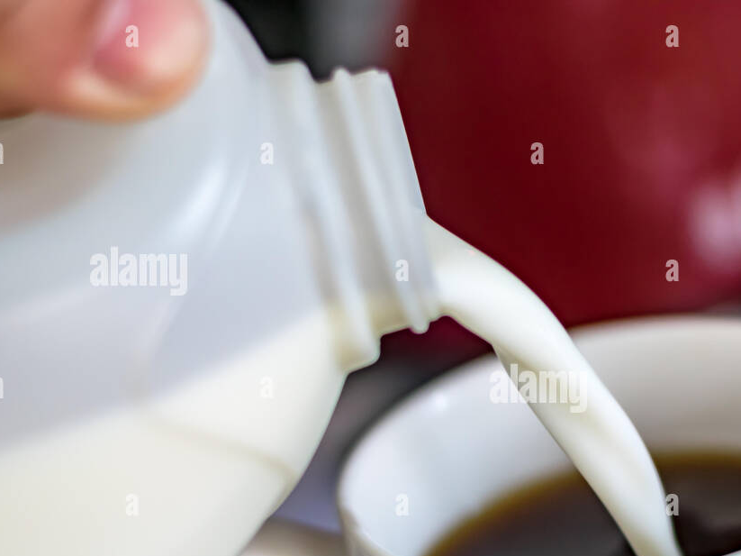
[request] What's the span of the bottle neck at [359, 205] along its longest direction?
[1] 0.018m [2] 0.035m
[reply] 2
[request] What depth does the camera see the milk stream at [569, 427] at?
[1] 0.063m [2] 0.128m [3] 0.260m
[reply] 3
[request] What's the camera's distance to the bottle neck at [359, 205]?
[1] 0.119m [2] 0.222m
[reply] 2
